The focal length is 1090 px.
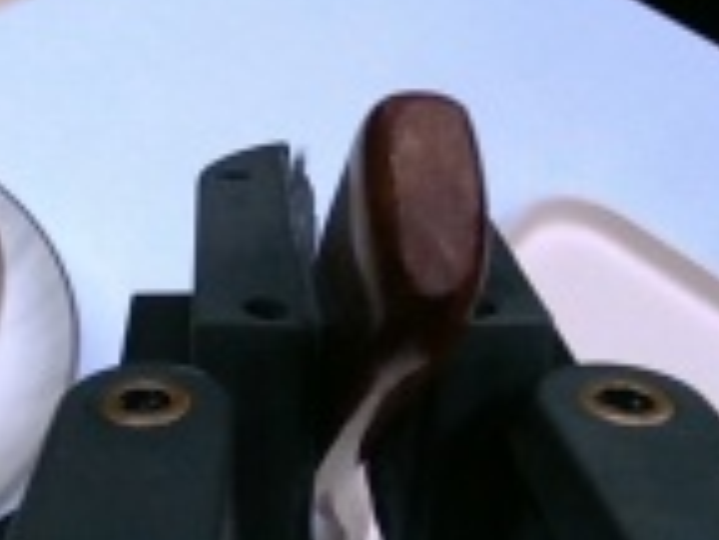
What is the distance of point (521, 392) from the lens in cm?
8.3

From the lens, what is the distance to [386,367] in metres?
0.080

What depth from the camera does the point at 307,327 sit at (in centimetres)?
8.5

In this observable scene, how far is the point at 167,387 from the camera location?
2.96 inches

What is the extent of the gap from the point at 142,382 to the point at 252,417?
1.2cm

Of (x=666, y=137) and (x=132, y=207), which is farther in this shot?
(x=666, y=137)

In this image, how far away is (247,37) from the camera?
0.509m

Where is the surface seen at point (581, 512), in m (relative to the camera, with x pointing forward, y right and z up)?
(0.069, 0.014, -0.015)

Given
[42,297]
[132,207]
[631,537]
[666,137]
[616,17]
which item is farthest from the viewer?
[616,17]

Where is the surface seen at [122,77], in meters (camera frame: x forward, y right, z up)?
(0.459, -0.103, 0.083)

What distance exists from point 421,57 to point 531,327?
472 millimetres

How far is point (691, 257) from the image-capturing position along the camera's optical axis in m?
0.466

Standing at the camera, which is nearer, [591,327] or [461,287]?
[461,287]

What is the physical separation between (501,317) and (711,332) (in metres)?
0.396

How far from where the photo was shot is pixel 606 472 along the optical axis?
0.226ft

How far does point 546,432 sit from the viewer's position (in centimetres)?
7.5

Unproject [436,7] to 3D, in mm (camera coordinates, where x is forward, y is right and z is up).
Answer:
(579, 40, 140)

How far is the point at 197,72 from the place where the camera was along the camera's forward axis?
47.9cm

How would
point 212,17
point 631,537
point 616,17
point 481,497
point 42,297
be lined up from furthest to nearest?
point 616,17 > point 212,17 > point 42,297 > point 481,497 > point 631,537

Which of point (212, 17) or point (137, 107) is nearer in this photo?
point (137, 107)

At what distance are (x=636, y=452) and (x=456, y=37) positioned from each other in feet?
1.674

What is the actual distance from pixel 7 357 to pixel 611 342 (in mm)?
233

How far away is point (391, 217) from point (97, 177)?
0.353 metres
